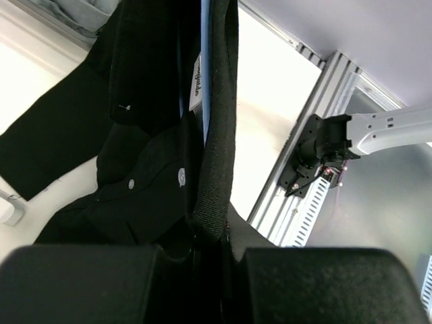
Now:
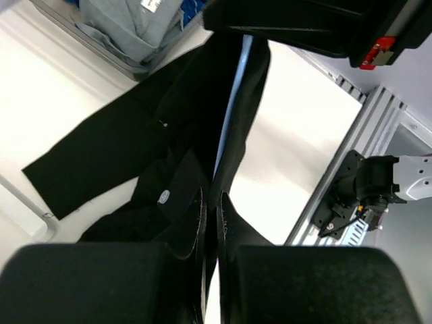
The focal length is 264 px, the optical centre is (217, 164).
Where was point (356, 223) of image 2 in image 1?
[319, 182]
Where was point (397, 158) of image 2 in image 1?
[350, 117]
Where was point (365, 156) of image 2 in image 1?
[324, 118]
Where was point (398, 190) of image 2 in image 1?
[351, 145]
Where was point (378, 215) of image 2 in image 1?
[338, 173]
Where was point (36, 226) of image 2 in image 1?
[2, 208]
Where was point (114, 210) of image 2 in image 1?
[84, 186]
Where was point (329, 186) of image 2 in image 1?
[293, 149]
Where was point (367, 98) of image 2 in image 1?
[326, 64]
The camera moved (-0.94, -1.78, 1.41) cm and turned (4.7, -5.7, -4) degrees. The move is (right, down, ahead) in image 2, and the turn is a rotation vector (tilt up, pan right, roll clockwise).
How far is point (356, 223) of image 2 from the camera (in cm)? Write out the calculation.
Same point in image 1: (319, 182)
Lens distortion: small
Corrected for the turn = (319, 182) rotated by (-4.7, 5.7, 4) degrees = (349, 214)
Disparity in y = 214 - 223 = -9 px, too small to triangulate
Estimated depth ≈ 54.9 cm
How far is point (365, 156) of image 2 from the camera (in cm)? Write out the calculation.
Same point in image 1: (324, 118)
Lens distortion: small
Corrected for the turn = (324, 118) rotated by (-4.7, 5.7, 4) degrees = (357, 147)
Disparity in y = 147 - 156 = -9 px, too small to triangulate
Estimated depth ≈ 59.2 cm
